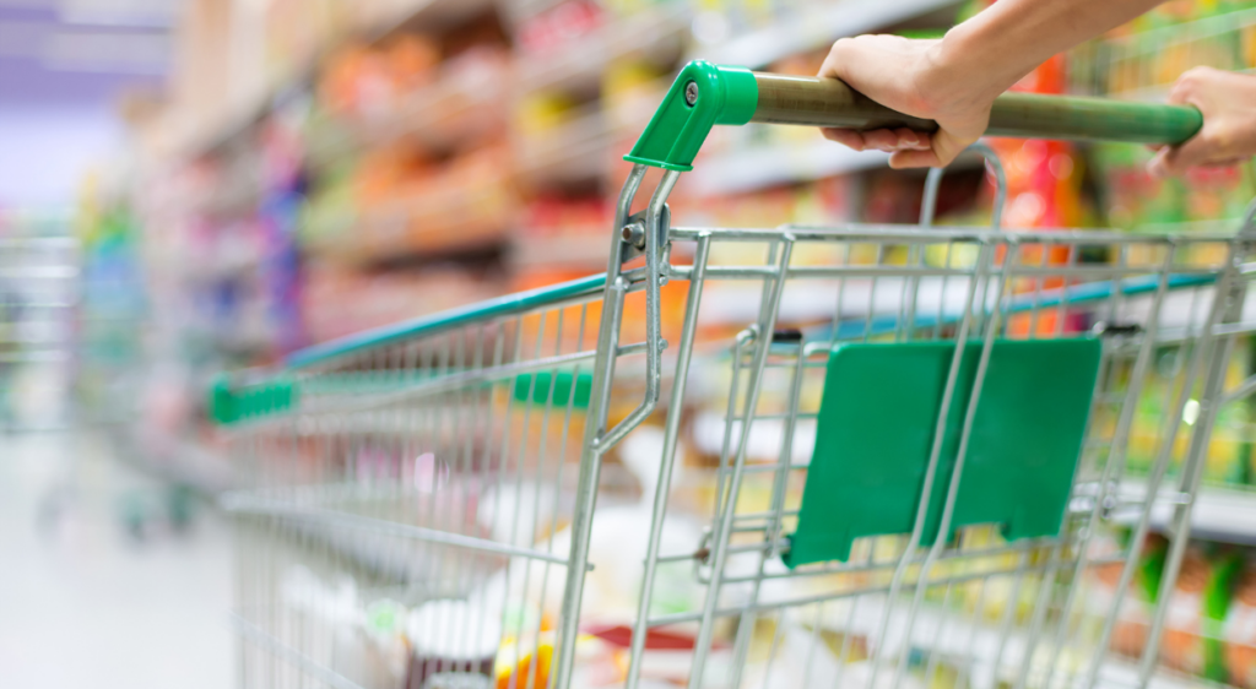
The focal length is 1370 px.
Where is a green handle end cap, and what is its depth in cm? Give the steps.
Position in the image: (694, 113)
Edges: (637, 163), (747, 69)
Size in pixels = √((747 − 637)² + (163 − 69)²) = 145 px
Physical size ≈ 11.2 cm
Distance = focal length × physical size / size in pixels = 1370 × 11.2 / 145 = 105.8 cm
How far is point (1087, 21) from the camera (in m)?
0.989
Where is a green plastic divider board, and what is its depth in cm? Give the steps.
Position in the image: (904, 428)
Edges: (804, 488), (1093, 390)
Size in pixels = √((1093 − 804)² + (488 − 390)²) = 305 px
Physical size ≈ 28.5 cm
Distance = focal length × physical size / size in pixels = 1370 × 28.5 / 305 = 128.0 cm
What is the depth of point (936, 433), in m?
1.268
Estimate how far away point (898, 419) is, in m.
1.257
